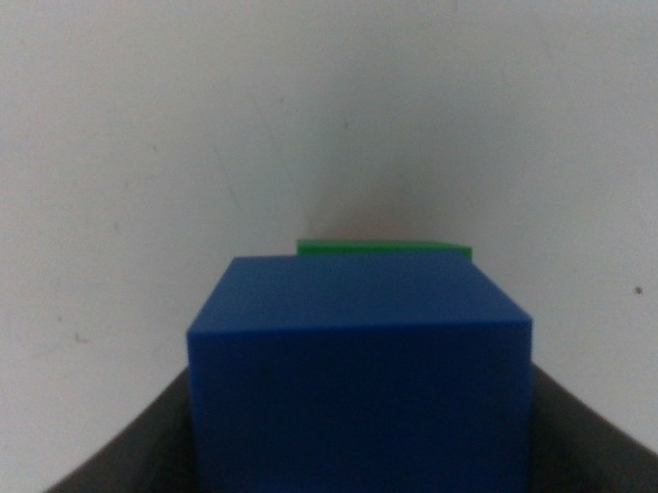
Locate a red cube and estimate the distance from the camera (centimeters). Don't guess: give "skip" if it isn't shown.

skip

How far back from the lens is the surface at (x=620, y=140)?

27.0 centimeters

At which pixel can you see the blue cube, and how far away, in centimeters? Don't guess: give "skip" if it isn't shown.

(x=359, y=370), 9.9 centimeters

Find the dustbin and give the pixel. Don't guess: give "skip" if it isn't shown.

skip

